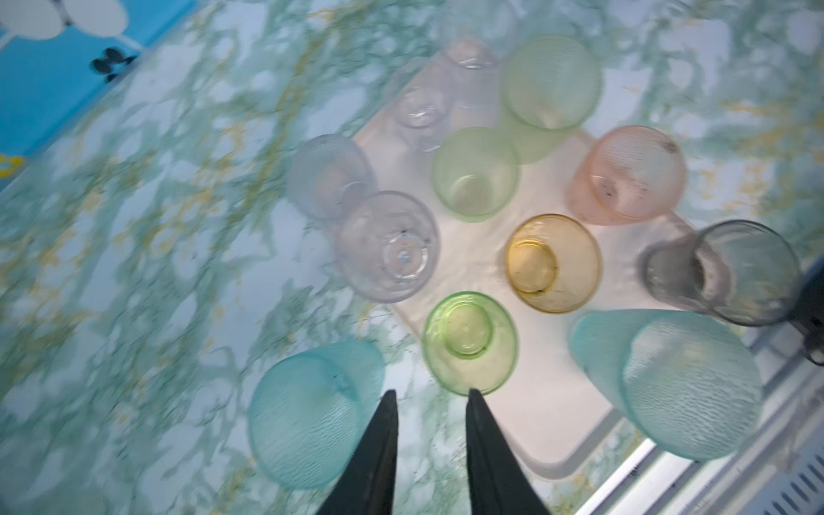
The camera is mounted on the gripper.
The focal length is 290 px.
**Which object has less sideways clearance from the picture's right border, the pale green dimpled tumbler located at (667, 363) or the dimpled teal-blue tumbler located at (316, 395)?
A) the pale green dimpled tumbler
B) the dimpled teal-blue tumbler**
A

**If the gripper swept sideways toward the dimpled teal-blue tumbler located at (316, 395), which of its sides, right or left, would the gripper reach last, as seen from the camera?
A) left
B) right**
A

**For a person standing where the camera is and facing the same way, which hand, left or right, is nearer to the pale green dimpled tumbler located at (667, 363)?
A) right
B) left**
A

